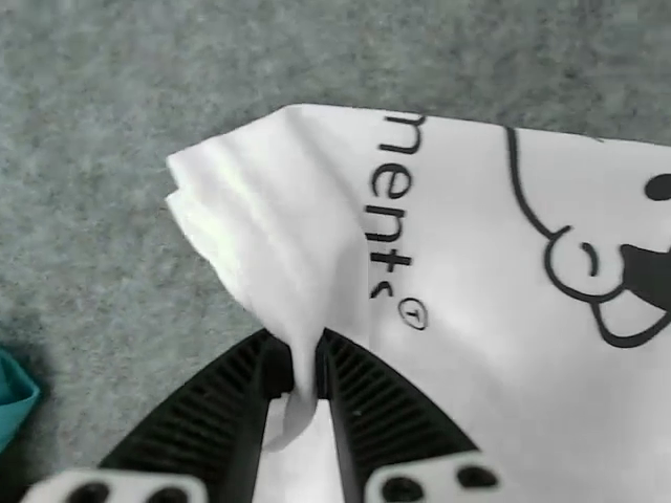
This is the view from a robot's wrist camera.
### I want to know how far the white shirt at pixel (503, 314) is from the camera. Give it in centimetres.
From the lens, the white shirt at pixel (503, 314) is about 15 centimetres away.

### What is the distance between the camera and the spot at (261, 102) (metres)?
The estimated depth of the spot at (261, 102) from the camera is 0.15 metres.

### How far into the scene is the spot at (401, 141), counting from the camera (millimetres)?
The distance between the lens and the spot at (401, 141) is 146 millimetres.

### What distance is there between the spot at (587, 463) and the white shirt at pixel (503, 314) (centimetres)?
The white shirt at pixel (503, 314) lies at a distance from the spot at (587, 463) of about 6 centimetres.

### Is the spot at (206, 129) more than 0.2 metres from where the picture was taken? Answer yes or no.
no

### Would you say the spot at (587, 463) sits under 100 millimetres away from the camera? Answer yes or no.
no

